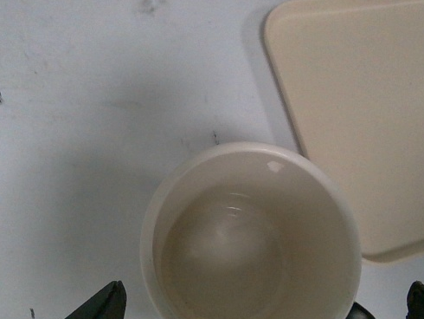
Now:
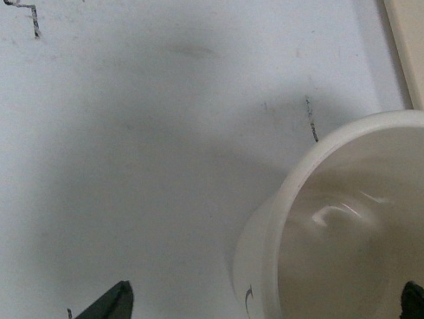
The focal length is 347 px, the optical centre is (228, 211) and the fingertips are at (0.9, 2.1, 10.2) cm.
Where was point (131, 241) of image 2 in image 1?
[79, 252]
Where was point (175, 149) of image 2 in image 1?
[111, 179]
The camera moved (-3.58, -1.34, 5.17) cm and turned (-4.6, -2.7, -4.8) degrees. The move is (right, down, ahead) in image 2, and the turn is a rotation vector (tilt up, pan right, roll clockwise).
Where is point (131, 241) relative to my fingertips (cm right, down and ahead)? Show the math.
Same point in image 1: (79, 252)
Lens distortion: small
Without the rotation = (79, 252) rotated by (4.6, 2.7, 4.8) degrees = (97, 212)
Shift in x = 97 − 131 = -34 px
Pixels from centre = 97 − 228 = -131 px
Depth = (focal length × move right − pixels from centre × move ahead) ÷ shift = (347 × (-3.58) − (-131) × 5.17) ÷ (-34) = (-1242.26 − (-677.27)) ÷ (-34) = -564.99 ÷ (-34) = 16.6 cm
Right of the camera = (x − centre x) × depth ÷ focal length = (131 − 228) × 16.6 ÷ 347 = -4.6 cm
Down from the camera = (y − centre y) × depth ÷ focal length = (241 − 211) × 16.6 ÷ 347 = 1.4 cm
Offset = (right, down, depth) − fingertips = (-4.6, 1.4, 16.6) − (0.9, 2.1, 10.2) = (-5.5, -0.7, 6.4) cm
Would the fingertips close on that exact spot? no
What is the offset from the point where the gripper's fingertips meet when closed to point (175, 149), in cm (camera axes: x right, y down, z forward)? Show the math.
Same point in image 1: (111, 179)
Lens distortion: small
Without the rotation = (111, 179) rotated by (4.6, 2.7, 4.8) degrees = (132, 142)
Shift in x = 132 − 175 = -43 px
Pixels from centre = 132 − 228 = -96 px
Depth = (focal length × move right − pixels from centre × move ahead) ÷ shift = (347 × (-3.58) − (-96) × 5.17) ÷ (-43) = (-1242.26 − (-496.32)) ÷ (-43) = -745.94 ÷ (-43) = 17.3 cm
Right of the camera = (x − centre x) × depth ÷ focal length = (175 − 228) × 17.3 ÷ 347 = -2.6 cm
Down from the camera = (y − centre y) × depth ÷ focal length = (149 − 211) × 17.3 ÷ 347 = -3.1 cm
Offset = (right, down, depth) − fingertips = (-2.6, -3.1, 17.3) − (0.9, 2.1, 10.2) = (-3.5, -5.2, 7.1) cm
Would the fingertips close on that exact spot? no
